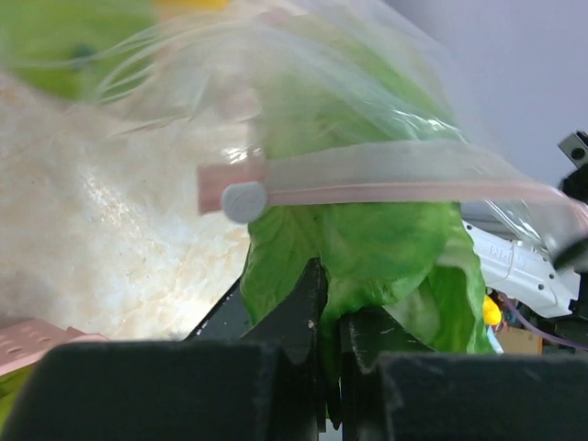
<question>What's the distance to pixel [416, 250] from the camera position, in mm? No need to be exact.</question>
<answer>around 102 millimetres</answer>
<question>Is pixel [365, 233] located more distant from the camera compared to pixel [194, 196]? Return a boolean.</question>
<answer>false</answer>
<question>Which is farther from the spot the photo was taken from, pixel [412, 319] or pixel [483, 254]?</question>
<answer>pixel [483, 254]</answer>
